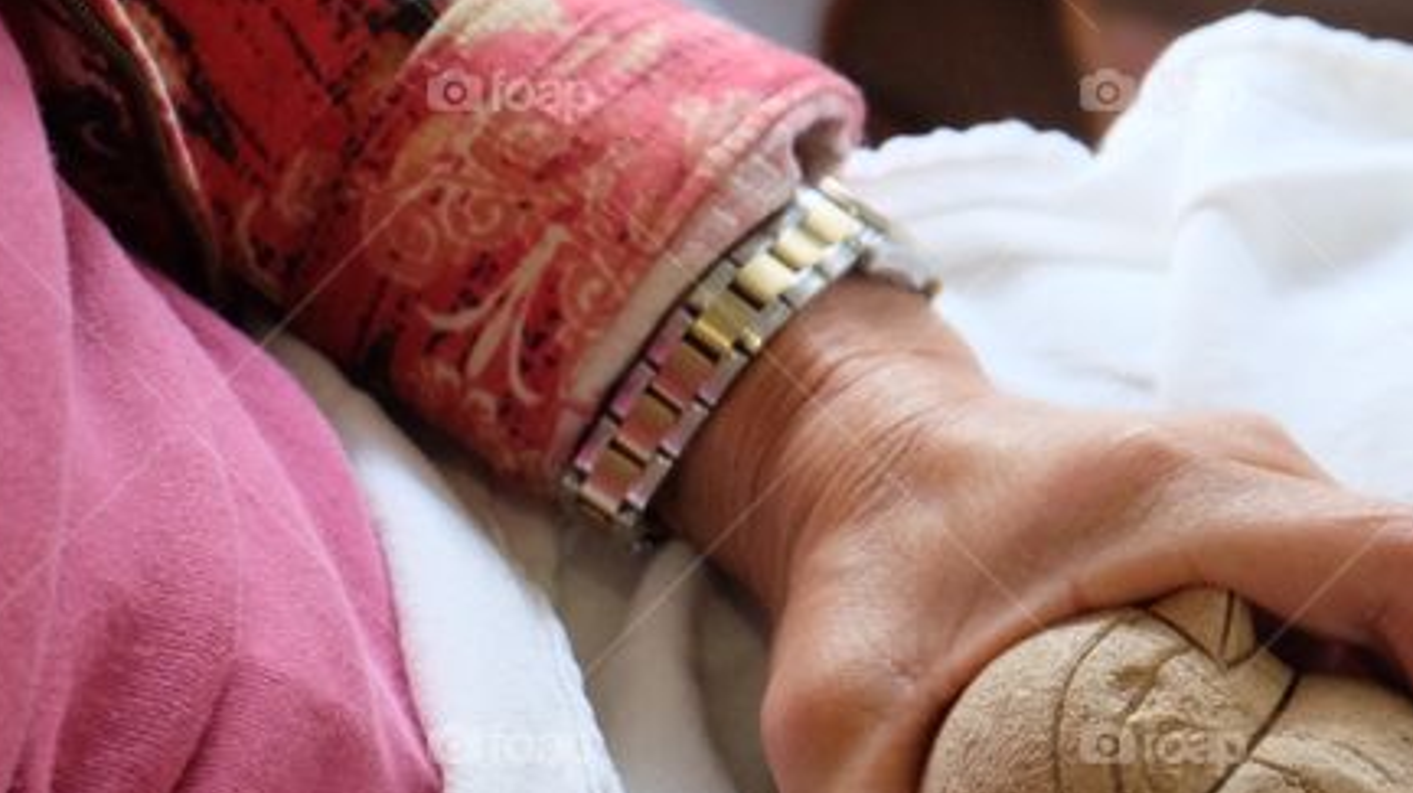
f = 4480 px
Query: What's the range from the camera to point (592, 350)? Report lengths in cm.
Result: 65.3
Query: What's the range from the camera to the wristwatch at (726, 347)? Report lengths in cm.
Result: 65.8
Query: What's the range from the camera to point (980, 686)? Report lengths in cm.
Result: 61.4
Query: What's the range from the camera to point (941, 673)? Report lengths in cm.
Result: 62.3
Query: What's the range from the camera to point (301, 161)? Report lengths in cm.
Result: 66.1
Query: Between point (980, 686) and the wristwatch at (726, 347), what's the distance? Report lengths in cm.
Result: 7.8
